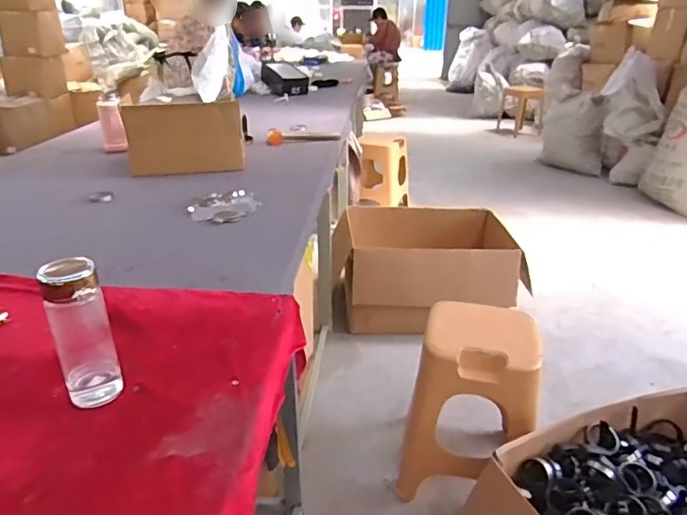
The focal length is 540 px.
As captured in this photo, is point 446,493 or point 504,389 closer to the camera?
point 504,389

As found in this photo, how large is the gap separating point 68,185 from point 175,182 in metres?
0.329

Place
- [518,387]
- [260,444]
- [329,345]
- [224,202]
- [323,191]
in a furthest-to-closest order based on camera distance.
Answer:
[329,345] > [323,191] > [224,202] > [518,387] > [260,444]

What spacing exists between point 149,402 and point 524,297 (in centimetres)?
209.2

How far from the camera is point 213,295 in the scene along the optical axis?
994 mm

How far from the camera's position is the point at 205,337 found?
2.860ft

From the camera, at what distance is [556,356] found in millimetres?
2232

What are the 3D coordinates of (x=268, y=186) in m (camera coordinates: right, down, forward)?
(-0.239, -0.226, 1.730)

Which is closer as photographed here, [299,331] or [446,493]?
[299,331]

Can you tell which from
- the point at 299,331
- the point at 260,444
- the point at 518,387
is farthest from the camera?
the point at 518,387

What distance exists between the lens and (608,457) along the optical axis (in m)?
1.233

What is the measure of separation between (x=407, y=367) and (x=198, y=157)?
3.683 ft

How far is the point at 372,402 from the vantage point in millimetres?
1996

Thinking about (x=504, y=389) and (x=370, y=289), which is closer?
(x=504, y=389)

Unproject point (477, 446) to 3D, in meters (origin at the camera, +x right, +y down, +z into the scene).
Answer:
(0.468, 0.659, 1.907)

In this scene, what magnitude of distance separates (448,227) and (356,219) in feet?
1.464

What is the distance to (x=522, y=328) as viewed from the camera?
55.42 inches

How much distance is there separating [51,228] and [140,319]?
83.9 centimetres

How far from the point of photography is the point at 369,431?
5.643ft

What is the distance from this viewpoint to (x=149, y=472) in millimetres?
638

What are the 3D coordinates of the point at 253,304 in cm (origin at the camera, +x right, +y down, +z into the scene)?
(-15.8, 8.1, 94.5)

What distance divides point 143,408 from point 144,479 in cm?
12.3

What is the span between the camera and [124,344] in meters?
0.856
